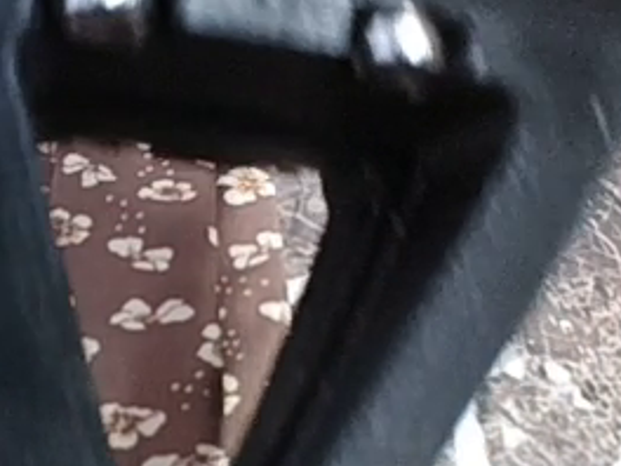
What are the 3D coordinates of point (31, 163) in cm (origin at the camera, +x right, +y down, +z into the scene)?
(-1.8, -0.5, 4.9)

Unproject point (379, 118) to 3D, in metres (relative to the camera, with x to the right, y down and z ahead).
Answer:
(0.006, -0.009, 0.067)

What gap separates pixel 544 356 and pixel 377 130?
97mm

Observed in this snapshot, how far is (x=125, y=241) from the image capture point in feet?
0.496

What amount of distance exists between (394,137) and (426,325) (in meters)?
0.018

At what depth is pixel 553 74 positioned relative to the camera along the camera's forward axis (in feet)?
0.198

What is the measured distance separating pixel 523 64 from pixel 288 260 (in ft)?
0.340

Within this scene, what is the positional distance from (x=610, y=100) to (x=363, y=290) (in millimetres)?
26

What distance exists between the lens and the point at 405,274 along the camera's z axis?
65 millimetres

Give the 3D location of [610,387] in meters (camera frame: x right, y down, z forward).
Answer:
(0.059, 0.028, 0.149)

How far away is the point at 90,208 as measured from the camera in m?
0.157

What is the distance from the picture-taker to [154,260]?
5.82 inches

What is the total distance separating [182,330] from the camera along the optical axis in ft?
0.444

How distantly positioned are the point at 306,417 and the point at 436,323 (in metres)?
0.014

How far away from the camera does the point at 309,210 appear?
0.171 metres

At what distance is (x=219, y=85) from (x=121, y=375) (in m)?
0.077

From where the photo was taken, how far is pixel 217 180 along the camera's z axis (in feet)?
0.555

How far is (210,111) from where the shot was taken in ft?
0.224
